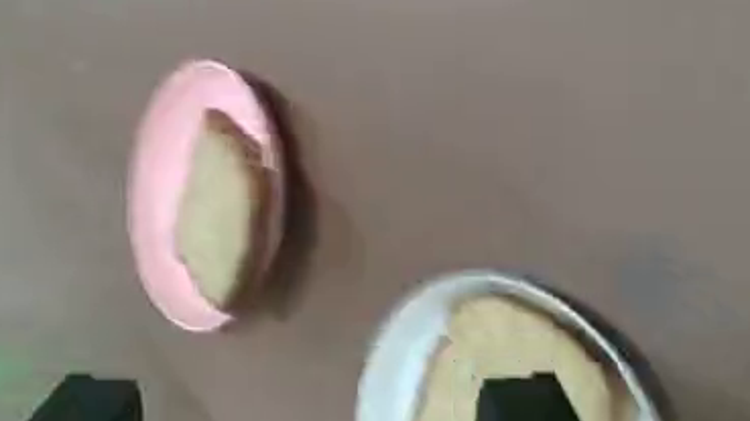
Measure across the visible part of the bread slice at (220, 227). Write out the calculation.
True span ≈ 12.3 cm
Edge pixels: (210, 302), (235, 125)
Span in pixels = sqrt((235 - 210)^2 + (302 - 125)^2) = 179 px
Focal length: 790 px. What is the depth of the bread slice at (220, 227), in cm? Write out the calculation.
Distance = focal length * true span / span in pixels = 790 * 12.3 / 179 = 54.3 cm
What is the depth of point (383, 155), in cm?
47.4
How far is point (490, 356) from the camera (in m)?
0.374
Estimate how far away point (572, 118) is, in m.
0.377
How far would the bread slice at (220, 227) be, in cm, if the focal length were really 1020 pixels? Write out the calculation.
Distance = focal length * true span / span in pixels = 1020 * 12.3 / 179 = 70.1 cm
